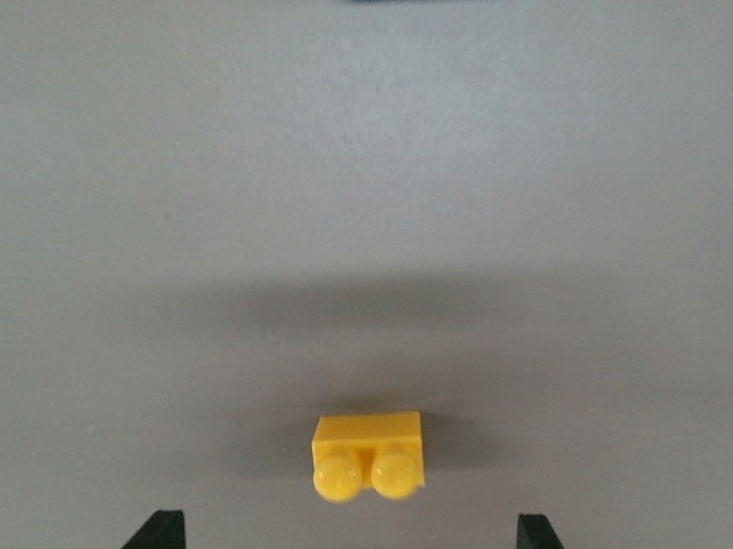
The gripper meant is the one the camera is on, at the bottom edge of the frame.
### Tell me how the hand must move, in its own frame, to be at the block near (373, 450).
0.1 cm right / 3.2 cm down / 16.0 cm forward.

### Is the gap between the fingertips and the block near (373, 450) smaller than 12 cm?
No.

